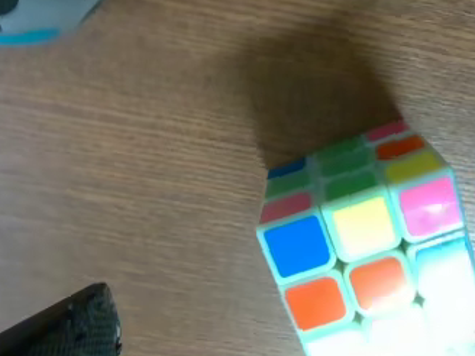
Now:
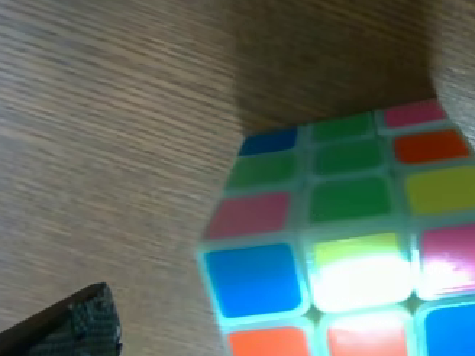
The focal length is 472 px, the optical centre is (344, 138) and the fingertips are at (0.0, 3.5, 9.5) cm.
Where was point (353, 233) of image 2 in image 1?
[356, 201]
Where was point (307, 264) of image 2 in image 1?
[330, 228]
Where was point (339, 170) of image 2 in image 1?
[340, 171]
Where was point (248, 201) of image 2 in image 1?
[283, 200]
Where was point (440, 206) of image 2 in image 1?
[408, 176]
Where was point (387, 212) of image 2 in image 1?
[374, 185]
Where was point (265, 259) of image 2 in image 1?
[303, 229]
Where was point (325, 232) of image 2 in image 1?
[338, 204]
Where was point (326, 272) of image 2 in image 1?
[343, 233]
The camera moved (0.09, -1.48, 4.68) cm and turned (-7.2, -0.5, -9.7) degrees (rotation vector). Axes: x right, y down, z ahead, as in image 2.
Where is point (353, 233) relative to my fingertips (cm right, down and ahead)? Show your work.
Same point in image 1: (356, 201)
Lens distortion: small
With the camera's turn undone = (356, 201) rotated by (7.2, 0.5, 9.7) degrees = (354, 143)
Parallax in y = 143 − 233 = -90 px
Pixels from centre = 143 − 138 = 5 px
Depth = (focal length × move down − pixels from centre × move ahead) / parallax = (472 × (-1.48) − 5 × 4.68) / (-90) = (-698.56 − 23.4) / (-90) = -721.96 / (-90) = 8.0 cm
Right of the camera = (x − centre x) × depth / focal length = (353 − 344) × 8.0 / 472 = 0.2 cm
Down from the camera = (y − centre y) × depth / focal length = (233 − 138) × 8.0 / 472 = 1.6 cm
Offset = (right, down, depth) − fingertips = (0.2, 1.6, 8.0) − (0.0, 3.5, 9.5) = (0.2, -1.9, -1.5) cm
Between the fingers? no
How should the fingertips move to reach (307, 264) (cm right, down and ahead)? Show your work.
Same point in image 1: (330, 228)
Lens distortion: small
With the camera's turn undone = (330, 228) rotated by (7.2, 0.5, 9.7) degrees = (325, 165)
Parallax in y = 165 − 264 = -99 px
Pixels from centre = 165 − 138 = 27 px
Depth = (focal length × move down − pixels from centre × move ahead) / parallax = (472 × (-1.48) − 27 × 4.68) / (-99) = (-698.56 − 126.36) / (-99) = -824.92 / (-99) = 8.3 cm
Right of the camera = (x − centre x) × depth / focal length = (307 − 344) × 8.3 / 472 = -0.7 cm
Down from the camera = (y − centre y) × depth / focal length = (264 − 138) × 8.3 / 472 = 2.2 cm
Offset = (right, down, depth) − fingertips = (-0.7, 2.2, 8.3) − (0.0, 3.5, 9.5) = (-0.7, -1.3, -1.2) cm
Between the fingers? maybe
